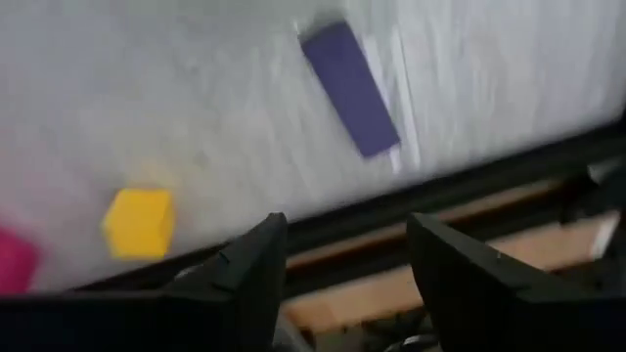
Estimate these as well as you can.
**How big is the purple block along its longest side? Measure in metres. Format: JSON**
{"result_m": 0.079}

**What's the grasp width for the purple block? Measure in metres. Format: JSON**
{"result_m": 0.025}

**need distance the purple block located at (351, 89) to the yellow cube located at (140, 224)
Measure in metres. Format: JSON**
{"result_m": 0.141}

